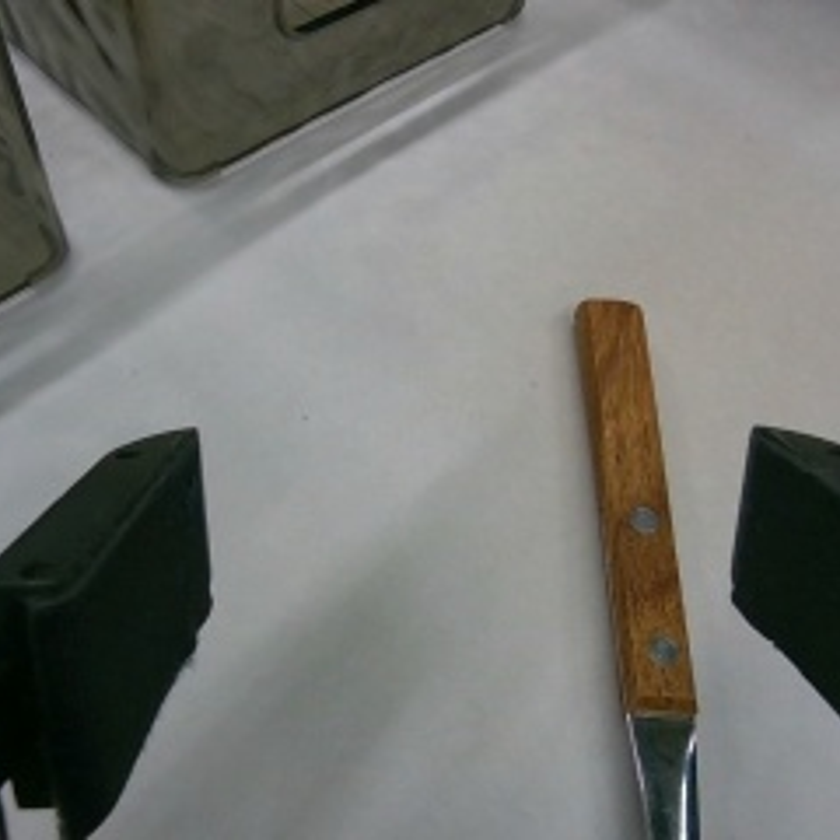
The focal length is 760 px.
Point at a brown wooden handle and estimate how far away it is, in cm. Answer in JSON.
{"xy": [652, 649], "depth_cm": 14.1}
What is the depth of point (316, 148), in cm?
21.3
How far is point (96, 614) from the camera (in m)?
0.066
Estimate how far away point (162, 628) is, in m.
0.080
